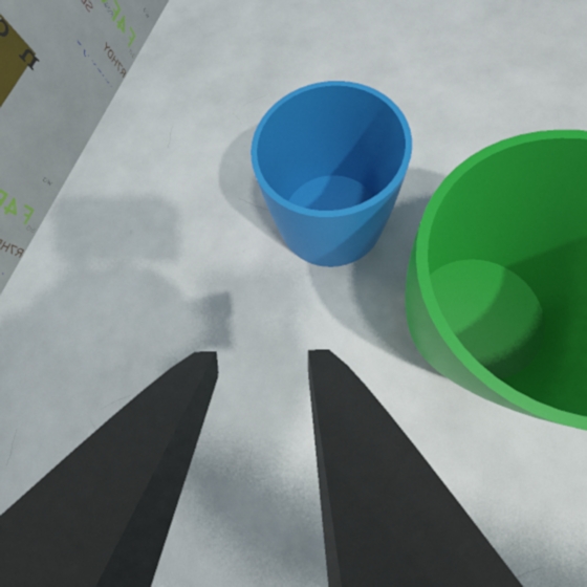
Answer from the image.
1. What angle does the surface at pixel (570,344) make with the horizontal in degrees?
78
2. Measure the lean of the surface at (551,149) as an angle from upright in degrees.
3
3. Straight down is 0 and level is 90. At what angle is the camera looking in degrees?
17
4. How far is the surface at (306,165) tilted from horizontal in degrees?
86
